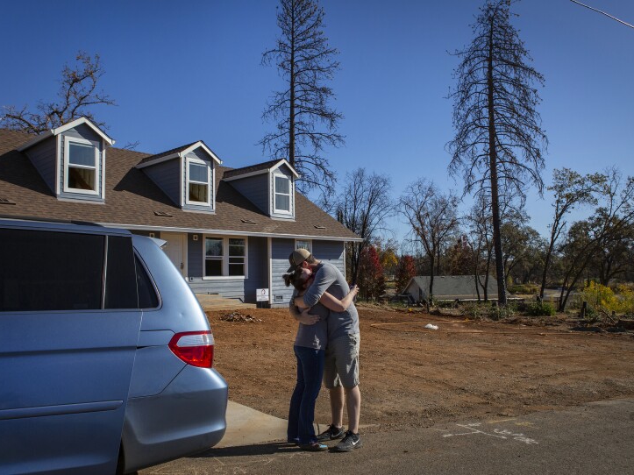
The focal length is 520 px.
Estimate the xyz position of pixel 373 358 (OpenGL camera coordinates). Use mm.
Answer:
(1043, -2262, -9787)

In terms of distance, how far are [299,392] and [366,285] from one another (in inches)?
1614

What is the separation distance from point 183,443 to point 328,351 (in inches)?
73.1

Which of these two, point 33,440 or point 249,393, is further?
point 249,393

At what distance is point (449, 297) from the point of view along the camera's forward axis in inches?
1864

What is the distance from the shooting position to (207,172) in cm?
1886

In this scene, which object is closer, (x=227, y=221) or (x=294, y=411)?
(x=294, y=411)

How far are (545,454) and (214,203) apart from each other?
15.8 meters

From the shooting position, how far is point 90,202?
15.6 m

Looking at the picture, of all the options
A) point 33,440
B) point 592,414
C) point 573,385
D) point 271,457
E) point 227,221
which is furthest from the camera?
point 227,221

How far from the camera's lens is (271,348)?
10.8 m

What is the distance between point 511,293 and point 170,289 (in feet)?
200

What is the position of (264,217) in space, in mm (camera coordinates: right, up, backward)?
(-2060, 770, -20475)

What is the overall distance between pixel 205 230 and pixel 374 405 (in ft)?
38.9

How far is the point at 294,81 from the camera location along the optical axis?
92.4 feet

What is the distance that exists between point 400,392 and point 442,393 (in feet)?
1.90

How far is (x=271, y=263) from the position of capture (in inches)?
783

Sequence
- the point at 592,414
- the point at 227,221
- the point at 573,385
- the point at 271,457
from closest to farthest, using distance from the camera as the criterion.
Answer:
the point at 271,457
the point at 592,414
the point at 573,385
the point at 227,221

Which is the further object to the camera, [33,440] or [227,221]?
[227,221]

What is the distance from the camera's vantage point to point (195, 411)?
3.28 meters

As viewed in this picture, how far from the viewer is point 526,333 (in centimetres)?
1487

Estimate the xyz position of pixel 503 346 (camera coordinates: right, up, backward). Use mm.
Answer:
(4252, -2487, -12008)

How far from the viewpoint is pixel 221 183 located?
71.8ft
